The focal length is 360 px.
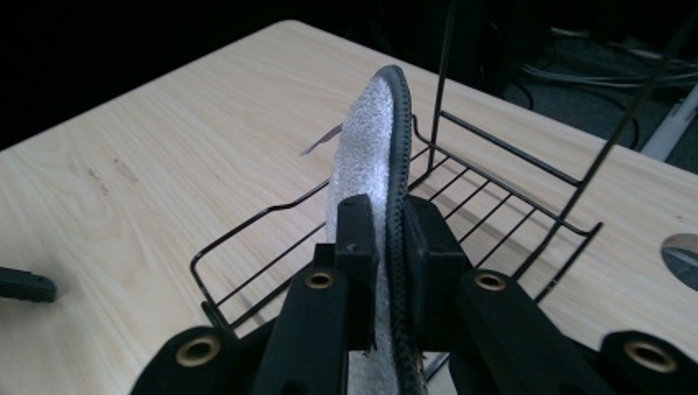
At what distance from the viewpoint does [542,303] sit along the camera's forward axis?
0.738 ft

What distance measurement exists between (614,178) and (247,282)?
297 millimetres

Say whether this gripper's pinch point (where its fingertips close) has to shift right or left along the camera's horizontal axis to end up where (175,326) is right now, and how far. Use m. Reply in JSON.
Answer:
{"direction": "left", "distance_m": 0.124}

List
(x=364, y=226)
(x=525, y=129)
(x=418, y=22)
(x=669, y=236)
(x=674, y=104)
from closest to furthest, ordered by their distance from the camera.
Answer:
(x=364, y=226)
(x=669, y=236)
(x=525, y=129)
(x=418, y=22)
(x=674, y=104)

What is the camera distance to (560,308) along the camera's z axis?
22.2 centimetres

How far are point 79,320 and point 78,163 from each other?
0.602 ft

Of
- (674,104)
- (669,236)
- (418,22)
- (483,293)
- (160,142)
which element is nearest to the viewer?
(483,293)

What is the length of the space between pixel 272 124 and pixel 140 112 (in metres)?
0.163

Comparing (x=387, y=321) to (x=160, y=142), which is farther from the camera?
(x=160, y=142)

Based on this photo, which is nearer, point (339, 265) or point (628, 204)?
point (339, 265)

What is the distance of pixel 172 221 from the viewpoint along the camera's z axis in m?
0.296

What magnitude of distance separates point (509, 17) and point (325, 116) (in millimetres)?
1081

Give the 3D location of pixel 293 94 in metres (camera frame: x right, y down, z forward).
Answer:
(-0.061, -0.115, 0.401)

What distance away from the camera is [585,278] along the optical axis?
233 mm

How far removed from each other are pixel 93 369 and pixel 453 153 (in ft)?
1.014

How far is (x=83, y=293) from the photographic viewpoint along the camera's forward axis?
0.852ft

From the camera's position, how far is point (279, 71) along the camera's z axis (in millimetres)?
437

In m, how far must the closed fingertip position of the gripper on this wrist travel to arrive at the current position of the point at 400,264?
0.027

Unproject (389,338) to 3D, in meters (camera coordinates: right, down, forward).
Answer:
(0.009, 0.032, 0.082)

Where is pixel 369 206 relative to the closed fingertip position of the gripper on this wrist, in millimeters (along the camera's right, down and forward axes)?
(-3, -4, -13)

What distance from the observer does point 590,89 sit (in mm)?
1455

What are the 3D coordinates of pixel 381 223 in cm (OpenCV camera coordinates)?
(0.9, 0.7, 9.8)

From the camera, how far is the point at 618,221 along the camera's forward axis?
259 mm

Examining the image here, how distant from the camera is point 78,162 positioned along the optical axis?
14.14 inches

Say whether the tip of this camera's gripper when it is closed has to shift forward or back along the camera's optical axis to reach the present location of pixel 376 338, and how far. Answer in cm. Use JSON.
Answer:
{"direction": "back", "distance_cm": 2.8}

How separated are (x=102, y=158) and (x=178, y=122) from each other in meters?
0.081
